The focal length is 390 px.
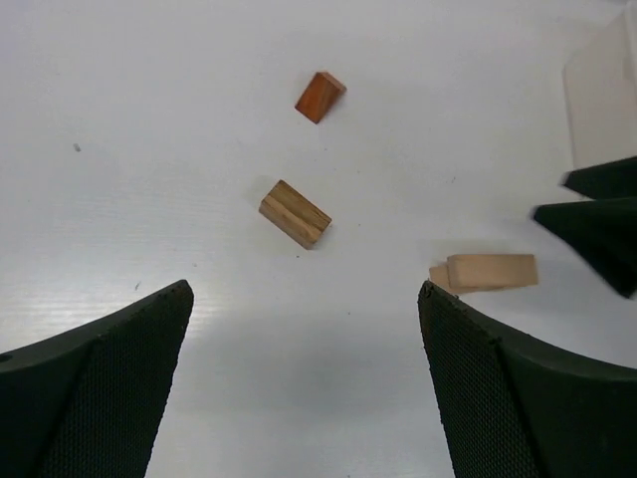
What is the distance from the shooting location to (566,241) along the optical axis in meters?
0.27

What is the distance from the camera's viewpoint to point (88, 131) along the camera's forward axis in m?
0.35

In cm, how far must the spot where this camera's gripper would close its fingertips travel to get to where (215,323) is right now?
21.3

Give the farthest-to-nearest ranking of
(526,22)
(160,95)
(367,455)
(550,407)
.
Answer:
1. (526,22)
2. (160,95)
3. (367,455)
4. (550,407)

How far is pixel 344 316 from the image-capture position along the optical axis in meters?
0.37

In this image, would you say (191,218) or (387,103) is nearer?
(191,218)

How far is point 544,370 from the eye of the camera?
0.220 ft

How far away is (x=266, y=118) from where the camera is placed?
1.283ft

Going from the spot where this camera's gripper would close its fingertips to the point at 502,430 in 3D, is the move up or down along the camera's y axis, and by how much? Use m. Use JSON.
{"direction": "down", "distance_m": 0.022}

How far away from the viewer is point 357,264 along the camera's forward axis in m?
0.38

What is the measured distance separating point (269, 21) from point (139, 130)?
0.603 feet

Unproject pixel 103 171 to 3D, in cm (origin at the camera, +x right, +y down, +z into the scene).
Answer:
(-19.0, -6.2, 34.2)

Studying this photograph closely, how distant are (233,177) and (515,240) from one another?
12.22 inches

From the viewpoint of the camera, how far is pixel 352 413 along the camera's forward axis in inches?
13.76

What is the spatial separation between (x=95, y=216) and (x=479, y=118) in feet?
1.37

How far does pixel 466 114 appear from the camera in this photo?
0.45 m

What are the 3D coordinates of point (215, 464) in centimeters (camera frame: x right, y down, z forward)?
(-8.4, 18.0, 31.5)

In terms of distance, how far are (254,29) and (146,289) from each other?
28.7 centimetres

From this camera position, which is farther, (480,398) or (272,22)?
(272,22)

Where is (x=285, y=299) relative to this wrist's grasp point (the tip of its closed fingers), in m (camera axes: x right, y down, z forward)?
(-0.024, 0.035, 0.208)

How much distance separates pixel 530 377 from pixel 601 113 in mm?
500

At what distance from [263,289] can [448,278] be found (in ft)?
0.57

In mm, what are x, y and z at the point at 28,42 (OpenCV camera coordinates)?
(-262, -180, 349)

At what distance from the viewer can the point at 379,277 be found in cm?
38.4

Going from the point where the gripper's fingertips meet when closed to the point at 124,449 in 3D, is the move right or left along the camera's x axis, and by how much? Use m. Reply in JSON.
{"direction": "left", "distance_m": 0.043}

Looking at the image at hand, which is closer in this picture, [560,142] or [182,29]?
[182,29]

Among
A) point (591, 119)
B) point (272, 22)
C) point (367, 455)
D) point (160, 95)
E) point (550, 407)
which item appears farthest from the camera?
point (591, 119)
